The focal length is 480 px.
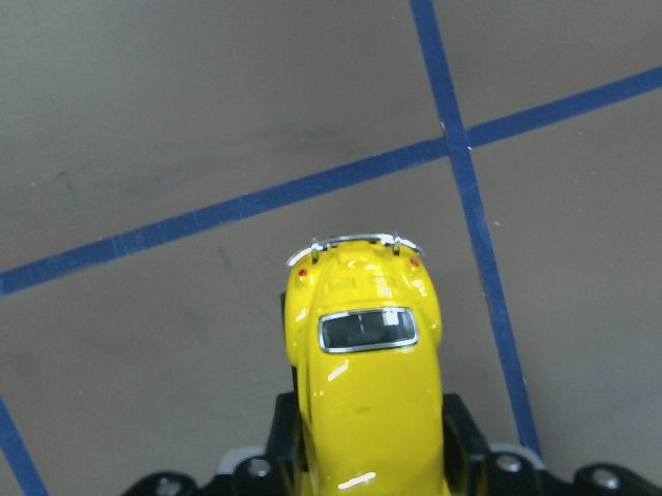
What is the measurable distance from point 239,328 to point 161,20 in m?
0.138

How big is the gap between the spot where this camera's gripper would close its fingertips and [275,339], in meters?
0.080

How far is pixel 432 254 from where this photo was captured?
229mm

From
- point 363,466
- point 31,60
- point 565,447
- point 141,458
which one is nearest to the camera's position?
point 363,466

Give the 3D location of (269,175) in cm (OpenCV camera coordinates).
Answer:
(-3.0, -3.1, 21.4)

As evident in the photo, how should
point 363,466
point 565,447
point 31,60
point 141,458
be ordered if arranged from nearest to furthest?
1. point 363,466
2. point 31,60
3. point 141,458
4. point 565,447

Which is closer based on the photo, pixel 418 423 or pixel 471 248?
pixel 418 423

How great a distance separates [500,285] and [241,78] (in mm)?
156

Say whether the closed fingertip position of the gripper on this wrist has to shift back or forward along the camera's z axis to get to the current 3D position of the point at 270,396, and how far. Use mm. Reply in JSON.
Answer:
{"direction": "forward", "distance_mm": 72}

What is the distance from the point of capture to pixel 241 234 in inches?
8.53

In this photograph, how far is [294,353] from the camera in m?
0.140

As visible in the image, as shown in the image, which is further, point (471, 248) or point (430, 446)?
point (471, 248)

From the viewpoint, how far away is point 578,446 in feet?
0.844

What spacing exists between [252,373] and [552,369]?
153 millimetres

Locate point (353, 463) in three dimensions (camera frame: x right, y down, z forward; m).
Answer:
(0.004, 0.059, 0.128)

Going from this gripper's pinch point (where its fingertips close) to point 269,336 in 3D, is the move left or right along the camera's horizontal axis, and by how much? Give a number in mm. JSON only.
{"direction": "left", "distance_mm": 43}

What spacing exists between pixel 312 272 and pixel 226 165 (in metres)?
0.091

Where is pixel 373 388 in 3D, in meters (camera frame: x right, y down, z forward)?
(0.010, 0.039, 0.129)

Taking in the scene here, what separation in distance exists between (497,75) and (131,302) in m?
0.196

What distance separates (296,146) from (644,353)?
0.212m

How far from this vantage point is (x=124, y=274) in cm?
21.4

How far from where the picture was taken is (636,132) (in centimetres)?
23.2

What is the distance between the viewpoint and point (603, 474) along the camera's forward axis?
103 mm

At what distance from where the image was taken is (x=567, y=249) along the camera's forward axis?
0.779 ft

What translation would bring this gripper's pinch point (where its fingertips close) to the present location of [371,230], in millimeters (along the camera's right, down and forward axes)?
(5, -67, 64)

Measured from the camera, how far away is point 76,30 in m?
0.196

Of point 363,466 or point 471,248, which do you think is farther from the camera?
point 471,248
